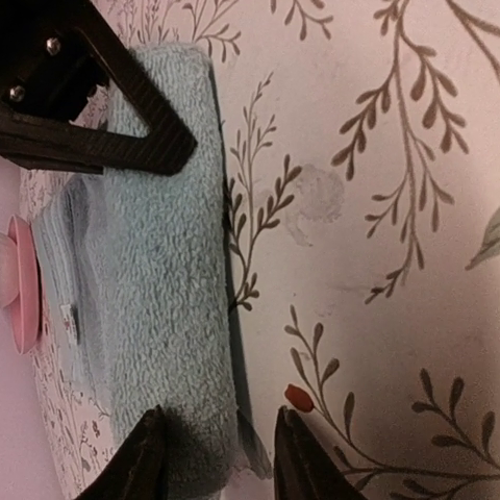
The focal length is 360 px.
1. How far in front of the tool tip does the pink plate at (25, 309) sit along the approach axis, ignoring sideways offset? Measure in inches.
About 9.4 inches along the axis.
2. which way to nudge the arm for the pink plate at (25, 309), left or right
Easy: left.
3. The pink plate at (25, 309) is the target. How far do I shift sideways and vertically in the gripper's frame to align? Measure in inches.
Go 9.0 inches left and 5.6 inches down.
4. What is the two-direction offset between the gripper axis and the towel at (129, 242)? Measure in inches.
It's 1.2 inches left and 1.5 inches up in the gripper's frame.
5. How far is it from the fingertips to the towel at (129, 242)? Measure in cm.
approx 6.4 centimetres
